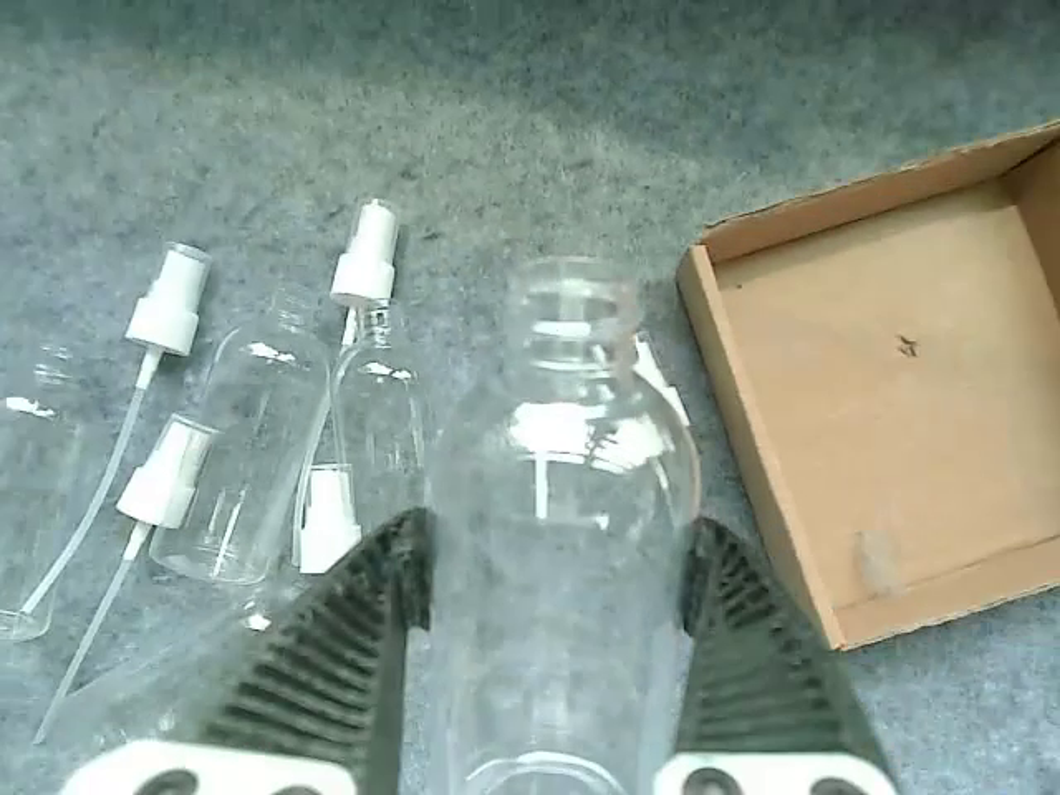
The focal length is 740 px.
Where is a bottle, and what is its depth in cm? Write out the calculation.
Pixel: (580, 554)
Edges: (436, 526), (684, 526)
Apparent size = 684 - 436 = 248 px
True size ≈ 4.0 cm
Distance from the camera = focal length · true size / apparent size = 740 · 4.0 / 248 = 11.9 cm
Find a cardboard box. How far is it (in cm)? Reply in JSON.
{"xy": [873, 315], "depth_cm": 30.5}
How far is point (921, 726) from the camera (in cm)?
29.3
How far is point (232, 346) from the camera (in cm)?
30.3
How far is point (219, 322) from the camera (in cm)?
30.4
